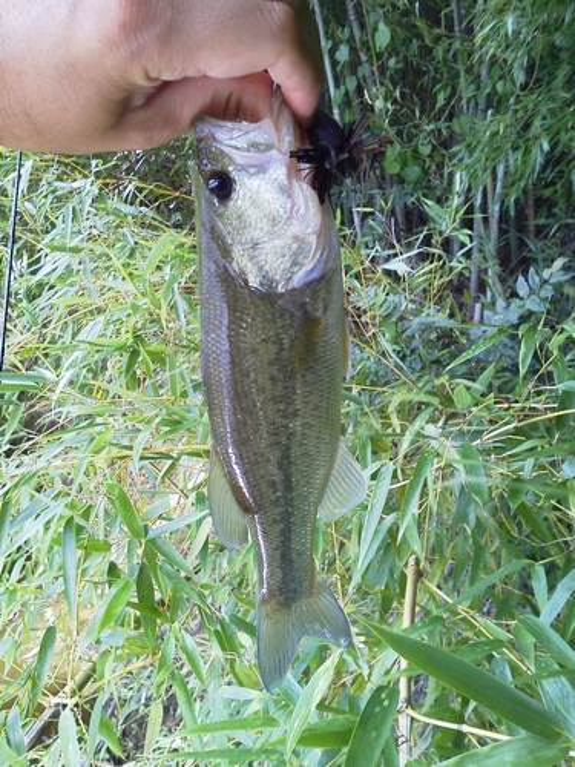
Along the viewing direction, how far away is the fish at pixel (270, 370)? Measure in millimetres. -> Maybe 512 millimetres.
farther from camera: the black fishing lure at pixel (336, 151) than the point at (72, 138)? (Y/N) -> N
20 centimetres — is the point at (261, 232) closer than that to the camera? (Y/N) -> N
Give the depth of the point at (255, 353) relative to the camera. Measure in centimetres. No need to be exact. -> The camera is 51 centimetres from the point at (255, 353).
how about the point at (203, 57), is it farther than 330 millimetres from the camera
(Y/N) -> Y
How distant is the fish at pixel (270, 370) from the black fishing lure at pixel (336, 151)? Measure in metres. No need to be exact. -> They're about 0.12 metres apart.
